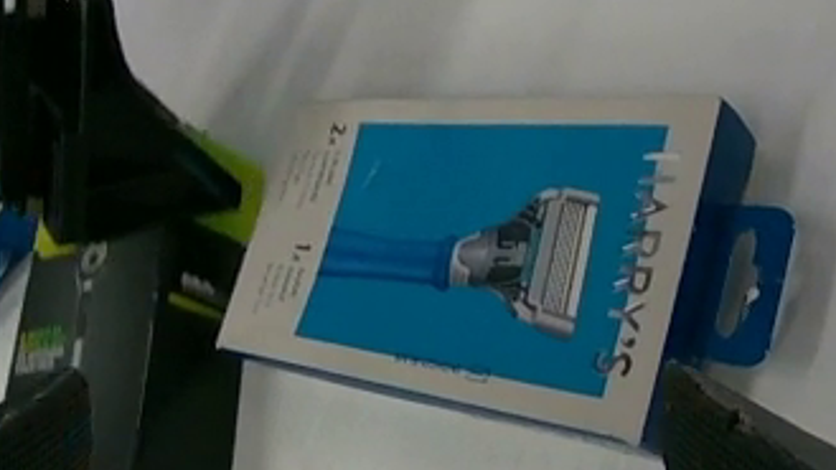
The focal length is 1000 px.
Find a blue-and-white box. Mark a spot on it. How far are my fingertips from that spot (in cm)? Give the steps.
Where the fingertips would meet: at (371, 392), depth ≈ 14.9 cm
Blue-and-white box: at (509, 257), depth ≈ 33.5 cm
Ahead = object depth - fingertip depth = 33.5 - 14.9 = 18.6 cm
Right of the fingertips ≈ 4.4 cm
Down from the fingertips ≈ -1.9 cm
Total distance = √(ahead² + right² + down²) = √(18.6² + 4.4² + (-1.9)²) = 19.2 cm
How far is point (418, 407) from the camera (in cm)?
38.0
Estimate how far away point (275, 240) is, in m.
0.406
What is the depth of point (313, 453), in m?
0.403
